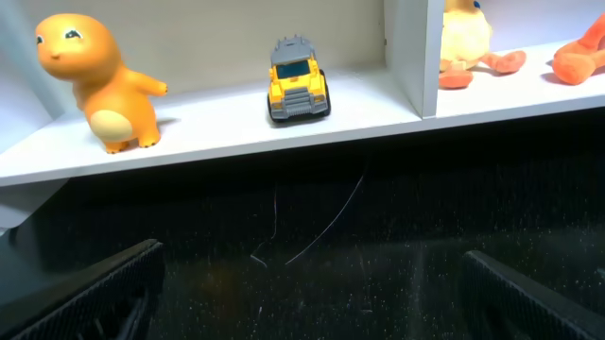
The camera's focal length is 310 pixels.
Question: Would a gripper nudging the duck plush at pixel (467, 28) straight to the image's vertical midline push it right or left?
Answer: left

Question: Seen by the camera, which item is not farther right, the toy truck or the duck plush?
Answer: the toy truck

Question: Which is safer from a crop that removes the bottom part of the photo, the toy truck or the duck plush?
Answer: the duck plush

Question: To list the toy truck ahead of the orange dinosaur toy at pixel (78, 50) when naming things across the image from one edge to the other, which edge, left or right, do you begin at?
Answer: right

